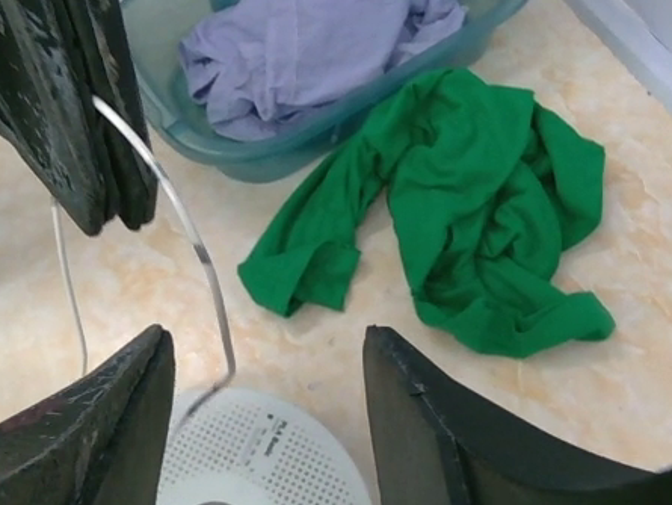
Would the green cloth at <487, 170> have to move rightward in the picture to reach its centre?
No
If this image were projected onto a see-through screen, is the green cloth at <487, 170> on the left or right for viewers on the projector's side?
Right
